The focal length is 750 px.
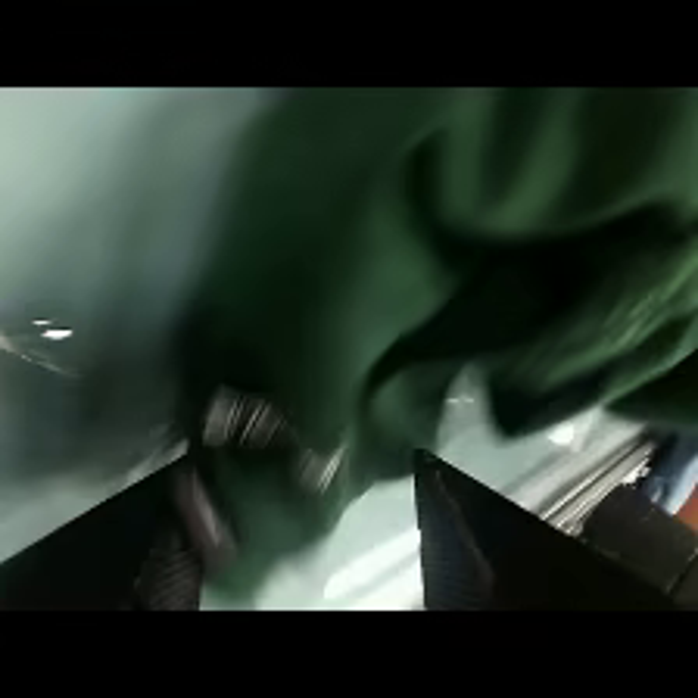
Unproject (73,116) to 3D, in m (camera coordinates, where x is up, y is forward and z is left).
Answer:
(0.034, 0.103, 0.035)

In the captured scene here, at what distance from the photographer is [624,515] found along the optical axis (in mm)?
510

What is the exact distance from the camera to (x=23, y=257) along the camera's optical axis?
0.356ft

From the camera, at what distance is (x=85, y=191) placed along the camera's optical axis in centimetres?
10.9

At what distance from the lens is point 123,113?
0.353 feet

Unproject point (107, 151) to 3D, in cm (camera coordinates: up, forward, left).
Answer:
(3.1, 10.9, 3.2)

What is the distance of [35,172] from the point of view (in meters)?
0.103

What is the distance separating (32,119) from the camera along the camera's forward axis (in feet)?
0.328

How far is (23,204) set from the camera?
0.105m

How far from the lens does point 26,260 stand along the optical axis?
109 millimetres

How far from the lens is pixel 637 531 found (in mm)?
505

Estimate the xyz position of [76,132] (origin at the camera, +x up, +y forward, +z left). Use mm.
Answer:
(32, 105, 35)
